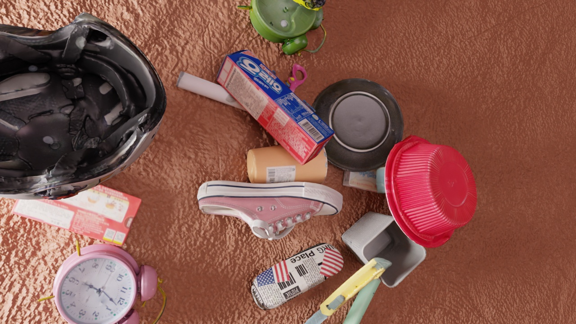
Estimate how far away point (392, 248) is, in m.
0.680
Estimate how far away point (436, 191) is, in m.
0.652
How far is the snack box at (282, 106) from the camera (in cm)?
65.9
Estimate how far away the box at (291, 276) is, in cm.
68.6
